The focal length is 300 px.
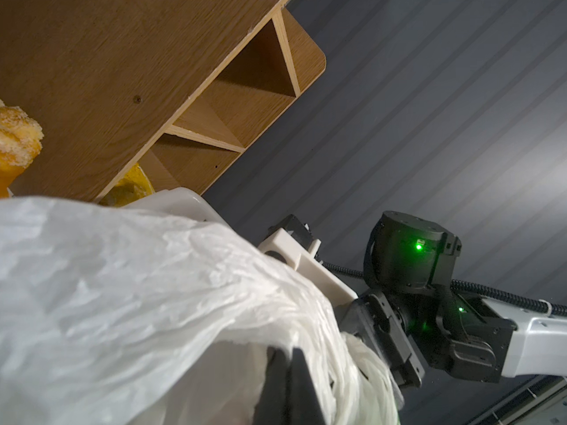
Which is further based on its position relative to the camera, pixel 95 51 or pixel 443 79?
pixel 443 79

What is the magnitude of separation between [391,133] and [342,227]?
215 millimetres

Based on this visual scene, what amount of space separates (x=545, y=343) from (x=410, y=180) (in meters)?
0.386

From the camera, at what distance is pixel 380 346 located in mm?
212

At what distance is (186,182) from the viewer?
2.033 feet

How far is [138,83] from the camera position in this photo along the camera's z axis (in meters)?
0.291

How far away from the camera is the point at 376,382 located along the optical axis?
150mm

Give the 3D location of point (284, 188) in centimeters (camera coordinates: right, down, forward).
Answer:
(0.4, -5.2, 66.4)

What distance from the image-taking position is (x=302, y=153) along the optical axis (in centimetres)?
64.7

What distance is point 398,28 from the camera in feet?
1.919

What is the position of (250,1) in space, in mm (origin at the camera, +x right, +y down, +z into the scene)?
(-30, -185, 269)

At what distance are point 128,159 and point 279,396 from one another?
0.951ft

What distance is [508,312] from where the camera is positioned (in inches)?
11.76

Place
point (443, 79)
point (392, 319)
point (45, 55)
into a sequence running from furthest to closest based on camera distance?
point (443, 79) → point (45, 55) → point (392, 319)

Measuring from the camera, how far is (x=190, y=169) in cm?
61.4

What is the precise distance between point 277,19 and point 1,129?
250mm

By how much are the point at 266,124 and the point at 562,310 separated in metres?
0.498

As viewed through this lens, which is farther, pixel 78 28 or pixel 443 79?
pixel 443 79

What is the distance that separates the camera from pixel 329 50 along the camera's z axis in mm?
608

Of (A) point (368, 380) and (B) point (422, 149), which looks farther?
(B) point (422, 149)

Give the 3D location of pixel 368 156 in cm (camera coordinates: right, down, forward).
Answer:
(18.3, -11.3, 63.0)

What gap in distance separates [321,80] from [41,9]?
1.531ft

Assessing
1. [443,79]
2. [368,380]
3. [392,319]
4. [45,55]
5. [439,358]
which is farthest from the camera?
[443,79]
